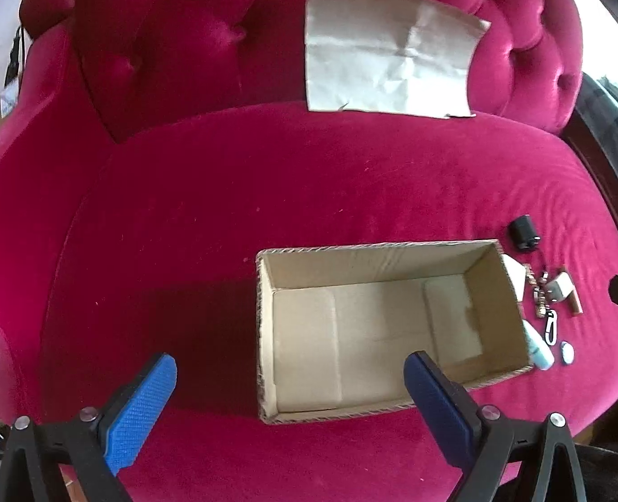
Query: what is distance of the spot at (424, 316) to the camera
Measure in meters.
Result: About 0.237 m
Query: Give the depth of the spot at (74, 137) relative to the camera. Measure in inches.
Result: About 12.0 in
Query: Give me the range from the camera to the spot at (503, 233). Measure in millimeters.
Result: About 287 mm
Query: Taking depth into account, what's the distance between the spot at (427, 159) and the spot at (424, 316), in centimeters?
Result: About 21.9 cm
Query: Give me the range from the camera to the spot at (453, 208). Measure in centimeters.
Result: About 30.2 cm
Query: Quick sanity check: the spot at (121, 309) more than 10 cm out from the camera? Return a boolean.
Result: True
